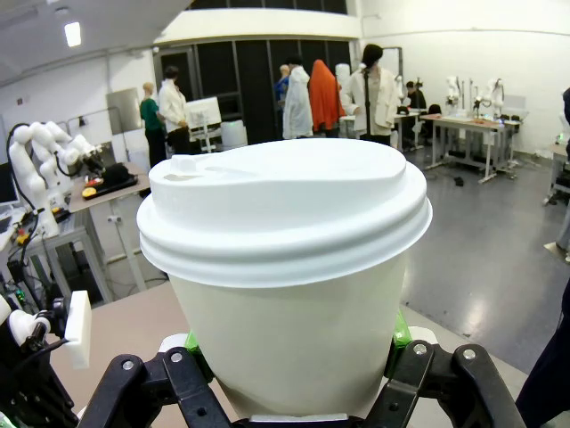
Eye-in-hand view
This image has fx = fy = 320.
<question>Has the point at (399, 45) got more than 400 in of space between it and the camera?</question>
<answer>Nope</answer>
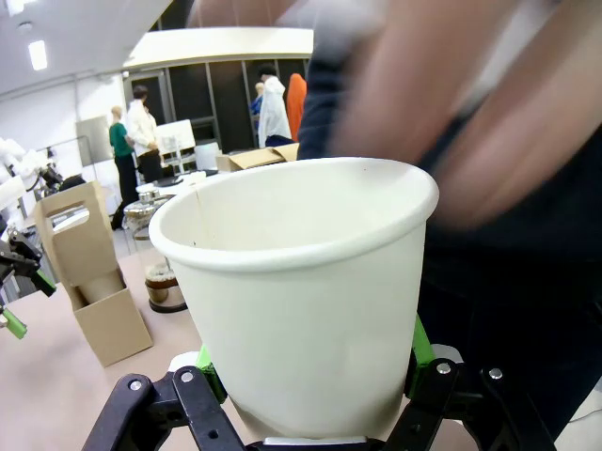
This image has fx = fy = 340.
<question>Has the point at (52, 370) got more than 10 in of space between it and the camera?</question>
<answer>Yep</answer>
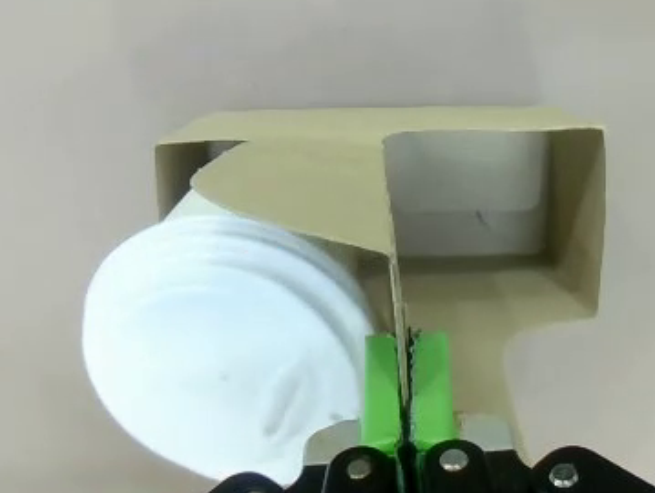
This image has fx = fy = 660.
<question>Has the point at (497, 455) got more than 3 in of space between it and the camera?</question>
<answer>Yep</answer>
